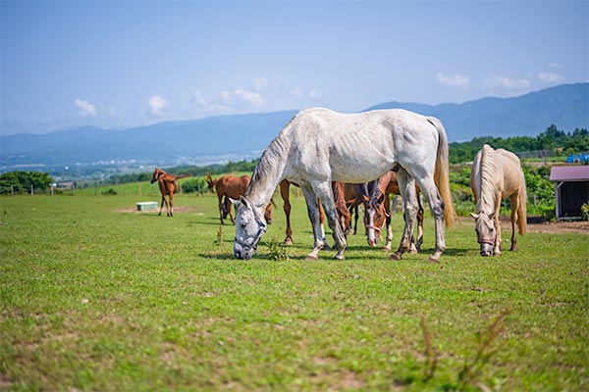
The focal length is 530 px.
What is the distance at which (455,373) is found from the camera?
4594 millimetres

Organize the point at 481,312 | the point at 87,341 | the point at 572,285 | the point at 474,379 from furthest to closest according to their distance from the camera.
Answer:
the point at 572,285 → the point at 481,312 → the point at 87,341 → the point at 474,379

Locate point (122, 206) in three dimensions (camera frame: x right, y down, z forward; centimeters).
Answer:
(-1094, 65, 3388)

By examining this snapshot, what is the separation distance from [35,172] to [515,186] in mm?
55150

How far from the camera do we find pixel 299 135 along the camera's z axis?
34.2 ft

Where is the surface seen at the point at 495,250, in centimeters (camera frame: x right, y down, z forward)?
(466, 126, 1238)

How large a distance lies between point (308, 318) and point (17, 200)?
125 ft

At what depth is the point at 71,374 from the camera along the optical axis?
14.9ft

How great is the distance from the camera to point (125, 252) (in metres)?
11.5

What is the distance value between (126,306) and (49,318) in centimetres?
88

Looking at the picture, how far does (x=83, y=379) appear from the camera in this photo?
4449mm

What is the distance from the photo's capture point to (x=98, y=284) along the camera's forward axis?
777 cm

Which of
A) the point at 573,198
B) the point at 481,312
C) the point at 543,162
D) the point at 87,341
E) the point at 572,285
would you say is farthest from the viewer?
the point at 543,162

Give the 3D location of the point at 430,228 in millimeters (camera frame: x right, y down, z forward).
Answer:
(5400, 1306, 21188)

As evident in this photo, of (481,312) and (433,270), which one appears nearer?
(481,312)

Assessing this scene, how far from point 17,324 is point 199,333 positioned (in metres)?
2.06

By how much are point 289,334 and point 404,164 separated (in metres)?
5.86

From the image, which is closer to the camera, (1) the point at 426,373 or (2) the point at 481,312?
(1) the point at 426,373

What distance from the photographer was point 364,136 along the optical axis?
10.5 meters

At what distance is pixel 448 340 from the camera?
548cm

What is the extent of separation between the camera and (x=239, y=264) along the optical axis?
9758mm

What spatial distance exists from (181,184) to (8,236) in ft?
160

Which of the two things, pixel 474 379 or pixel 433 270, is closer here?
pixel 474 379
